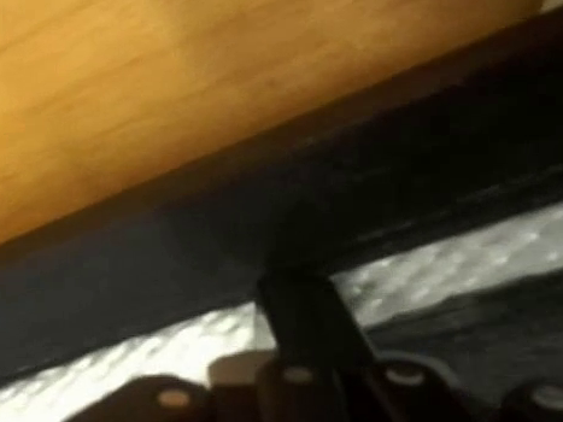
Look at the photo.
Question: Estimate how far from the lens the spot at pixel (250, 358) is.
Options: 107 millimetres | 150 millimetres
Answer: 150 millimetres

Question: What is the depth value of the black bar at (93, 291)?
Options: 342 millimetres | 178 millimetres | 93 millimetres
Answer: 178 millimetres

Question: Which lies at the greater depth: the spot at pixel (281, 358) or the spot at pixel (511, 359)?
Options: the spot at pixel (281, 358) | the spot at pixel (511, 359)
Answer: the spot at pixel (511, 359)

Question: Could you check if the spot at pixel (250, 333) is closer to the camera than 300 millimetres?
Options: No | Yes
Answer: Yes

